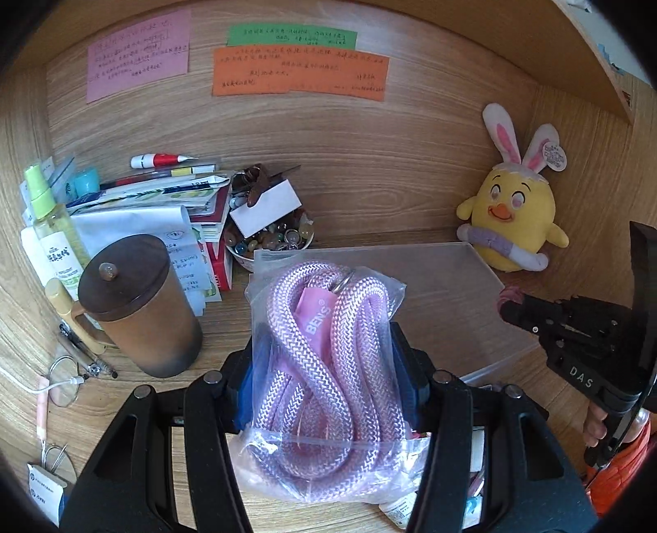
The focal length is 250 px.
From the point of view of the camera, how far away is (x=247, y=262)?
0.873 feet

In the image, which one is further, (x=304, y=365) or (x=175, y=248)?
(x=175, y=248)

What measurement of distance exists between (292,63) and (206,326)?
1.022 ft

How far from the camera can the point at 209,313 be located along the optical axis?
0.26m

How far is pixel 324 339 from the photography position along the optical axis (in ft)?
0.31

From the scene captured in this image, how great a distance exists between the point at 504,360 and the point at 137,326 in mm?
289

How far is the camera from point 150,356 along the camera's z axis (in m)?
0.16

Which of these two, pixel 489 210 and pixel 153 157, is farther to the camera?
pixel 489 210

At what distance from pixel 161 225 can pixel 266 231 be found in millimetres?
125

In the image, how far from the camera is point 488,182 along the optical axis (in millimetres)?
345

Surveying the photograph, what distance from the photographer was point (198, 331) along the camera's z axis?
22.3 centimetres

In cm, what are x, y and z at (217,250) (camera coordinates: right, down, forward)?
(-11.6, -1.5, 24.5)

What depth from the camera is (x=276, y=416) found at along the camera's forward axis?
75 mm

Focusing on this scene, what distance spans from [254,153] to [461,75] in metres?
0.32

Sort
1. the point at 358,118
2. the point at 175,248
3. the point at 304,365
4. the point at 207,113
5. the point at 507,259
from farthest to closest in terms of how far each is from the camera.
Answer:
1. the point at 507,259
2. the point at 358,118
3. the point at 207,113
4. the point at 175,248
5. the point at 304,365

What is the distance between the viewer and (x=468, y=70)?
245 millimetres

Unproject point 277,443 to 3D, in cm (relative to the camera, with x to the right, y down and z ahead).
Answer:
(-1.7, 5.9, 6.7)
